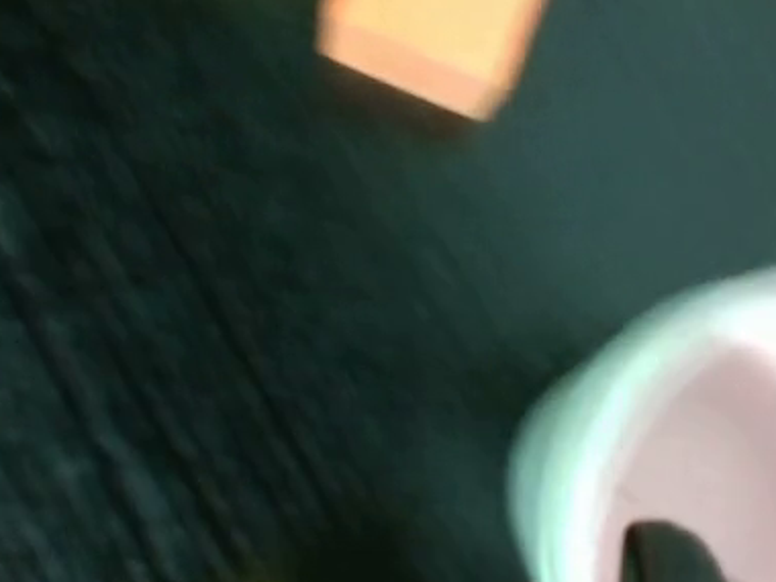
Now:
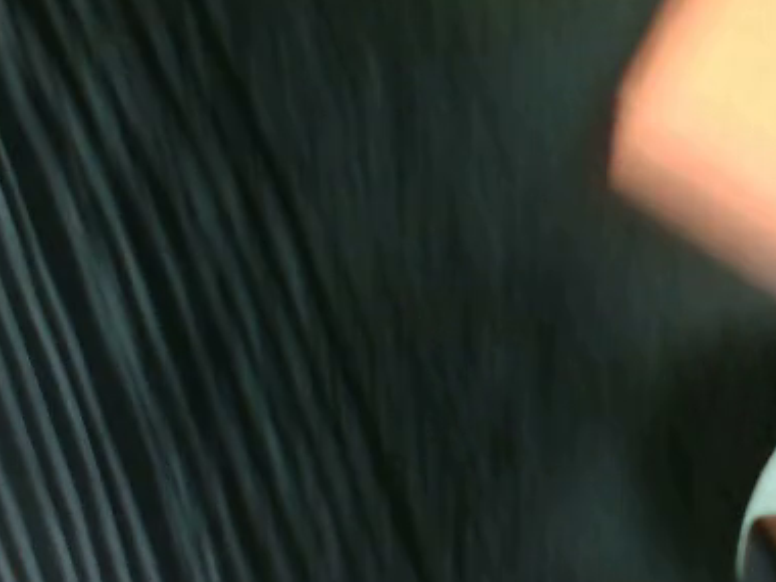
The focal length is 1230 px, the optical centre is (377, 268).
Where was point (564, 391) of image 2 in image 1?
[353, 170]
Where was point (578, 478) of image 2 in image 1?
[374, 238]
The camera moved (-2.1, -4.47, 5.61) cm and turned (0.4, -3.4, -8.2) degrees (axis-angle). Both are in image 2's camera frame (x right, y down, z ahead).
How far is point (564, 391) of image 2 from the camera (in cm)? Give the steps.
Match in image 1: (353, 170)
Lens distortion: small
Corrected for the turn = (353, 170) rotated by (-0.4, 3.4, 8.2) degrees = (439, 181)
Disparity in y = 181 − 391 = -210 px
Pixels from centre = 181 − 268 = -87 px
Depth = (focal length × move down − pixels from centre × move ahead) / disparity = (1230 × (-4.47) − (-87) × 5.61) / (-210) = (-5498.1 − (-488.07)) / (-210) = -5010.03 / (-210) = 23.9 cm
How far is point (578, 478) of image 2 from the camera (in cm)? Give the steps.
Match in image 1: (374, 238)
Lens distortion: small
Corrected for the turn = (374, 238) rotated by (-0.4, 3.4, 8.2) degrees = (451, 252)
Disparity in y = 252 − 478 = -226 px
Pixels from centre = 252 − 268 = -16 px
Depth = (focal length × move down − pixels from centre × move ahead) / disparity = (1230 × (-4.47) − (-16) × 5.61) / (-226) = (-5498.1 − (-89.76)) / (-226) = -5408.34 / (-226) = 23.9 cm
